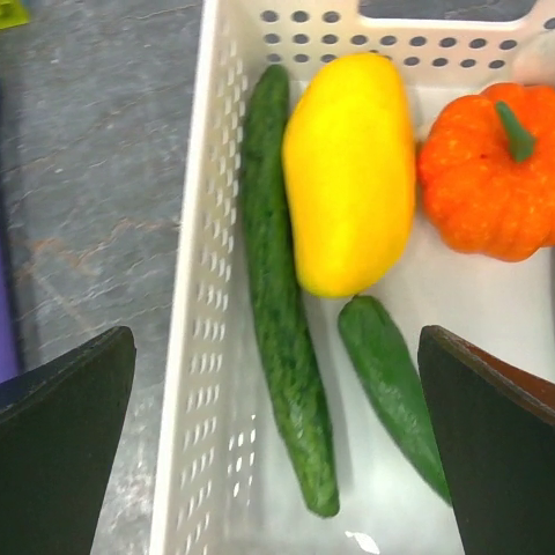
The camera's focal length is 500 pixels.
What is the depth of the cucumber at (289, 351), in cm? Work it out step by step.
True size ~ 21.2 cm
Edges: (256, 84), (309, 509)
Size in the image = sqrt((309 - 256)**2 + (509 - 84)**2) = 428 px
Depth = focal length * true size / size in the image = 500 * 21.2 / 428 = 24.8 cm
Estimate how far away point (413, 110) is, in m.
0.277
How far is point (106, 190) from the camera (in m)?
0.287
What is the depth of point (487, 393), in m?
0.099
